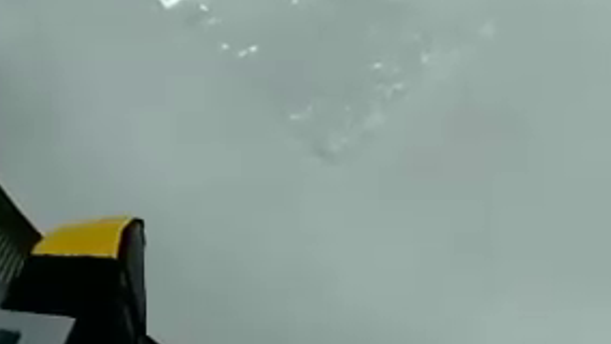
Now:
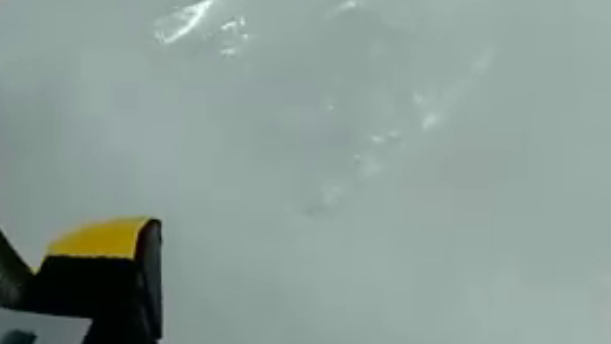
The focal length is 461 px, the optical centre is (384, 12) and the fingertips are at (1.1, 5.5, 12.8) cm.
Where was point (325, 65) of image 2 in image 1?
[324, 32]
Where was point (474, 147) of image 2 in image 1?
[475, 108]
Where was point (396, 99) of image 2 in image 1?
[397, 65]
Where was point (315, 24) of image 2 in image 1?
out of view
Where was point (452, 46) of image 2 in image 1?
[451, 17]
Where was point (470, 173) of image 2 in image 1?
[472, 132]
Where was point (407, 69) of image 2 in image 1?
[406, 40]
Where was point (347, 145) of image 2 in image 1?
[347, 106]
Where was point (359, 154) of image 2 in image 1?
[360, 113]
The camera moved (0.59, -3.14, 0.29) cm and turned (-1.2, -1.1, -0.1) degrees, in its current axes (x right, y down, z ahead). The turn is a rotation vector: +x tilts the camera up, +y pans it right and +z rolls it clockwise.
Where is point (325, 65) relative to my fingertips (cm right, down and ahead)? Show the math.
Match in image 1: (324, 32)
Lens distortion: small
Without the rotation = (324, 32) rotated by (1.2, 1.1, 0.1) degrees = (333, 22)
Shift in y = 22 - 65 = -43 px
Pixels from centre = 22 - 12 = 10 px
Depth = (focal length * move down - pixels from centre * move ahead) / shift = (461 * (-3.14) - 10 * 0.29) / (-43) = (-1447.54 - 2.9) / (-43) = -1450.44 / (-43) = 33.7 cm
Right of the camera = (x - centre x) * depth / focal length = (325 - 384) * 33.7 / 461 = -4.3 cm
Down from the camera = (y - centre y) * depth / focal length = (65 - 12) * 33.7 / 461 = 3.9 cm
Offset = (right, down, depth) - fingertips = (-4.3, 3.9, 33.7) - (1.1, 5.5, 12.8) = (-5.4, -1.6, 20.9) cm
Between the fingers? no
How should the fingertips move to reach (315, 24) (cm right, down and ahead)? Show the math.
Match in image 1: out of view, so can't triangulate
Depth ~ 38.0 cm
Right of the camera = (x - centre x) * depth / focal length = (315 - 384) * 38.0 / 461 = -5.7 cm
Down from the camera = (y - centre y) * depth / focal length = (24 - 12) * 38.0 / 461 = 1.0 cm
Offset = (right, down, depth) - fingertips = (-5.7, 1.0, 38.0) - (1.1, 5.5, 12.8) = (-6.8, -4.5, 25.2) cm
Between the fingers? no
